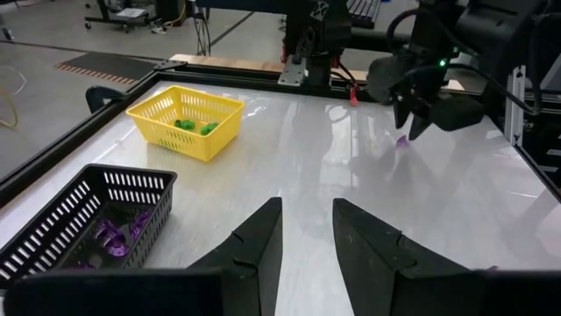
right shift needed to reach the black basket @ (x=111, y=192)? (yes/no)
no
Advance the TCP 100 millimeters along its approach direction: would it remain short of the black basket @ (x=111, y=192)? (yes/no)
yes
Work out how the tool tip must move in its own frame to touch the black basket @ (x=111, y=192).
left: 222 millimeters, down: 100 millimeters and forward: 215 millimeters
